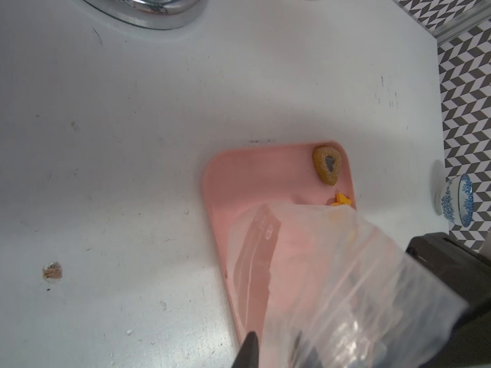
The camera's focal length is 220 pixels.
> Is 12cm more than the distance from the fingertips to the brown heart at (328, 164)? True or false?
false
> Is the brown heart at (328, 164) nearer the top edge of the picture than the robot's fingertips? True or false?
true
